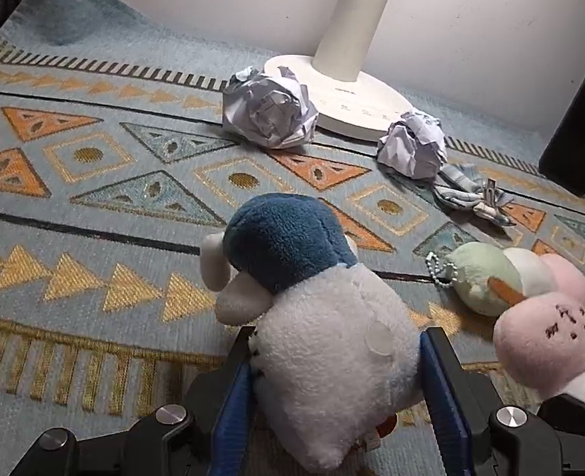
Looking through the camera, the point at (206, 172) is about two hundred thirty-seven millimetres away.
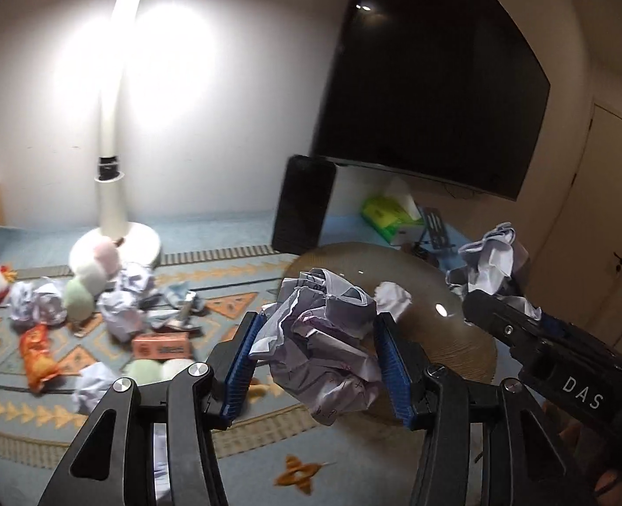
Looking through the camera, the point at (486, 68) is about four hundred six millimetres away.
